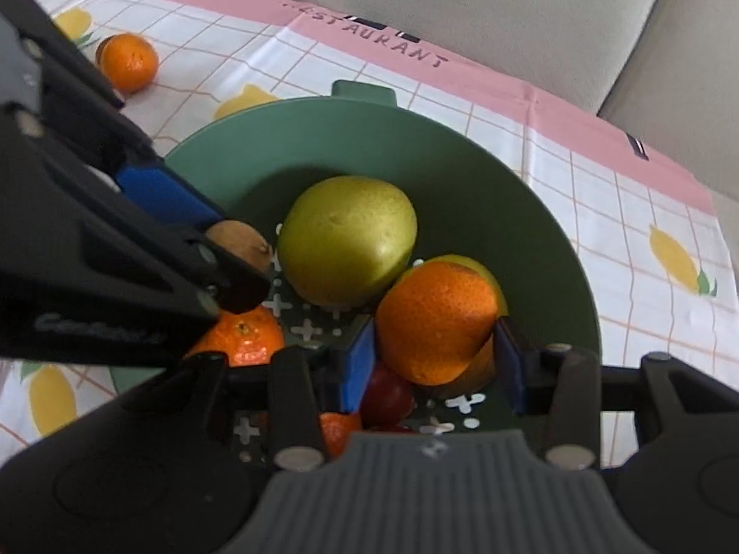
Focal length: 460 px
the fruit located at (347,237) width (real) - 6.2 cm.
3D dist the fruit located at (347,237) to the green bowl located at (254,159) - 6.1 cm.
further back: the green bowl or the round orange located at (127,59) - The round orange.
